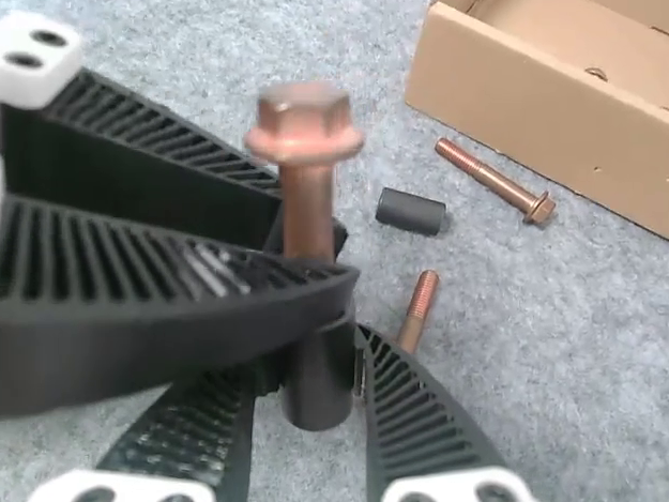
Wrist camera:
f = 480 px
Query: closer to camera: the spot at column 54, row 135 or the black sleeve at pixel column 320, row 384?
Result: spot at column 54, row 135
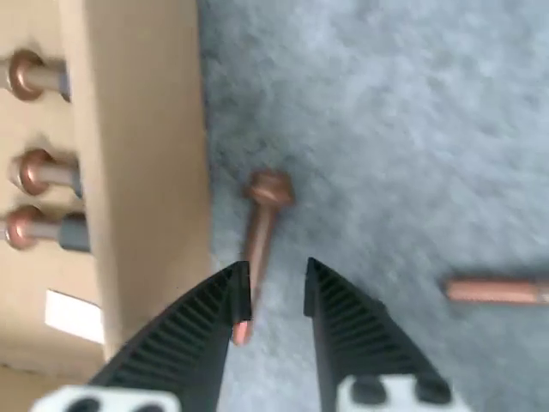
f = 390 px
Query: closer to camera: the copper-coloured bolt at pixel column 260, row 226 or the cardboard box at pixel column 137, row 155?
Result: cardboard box
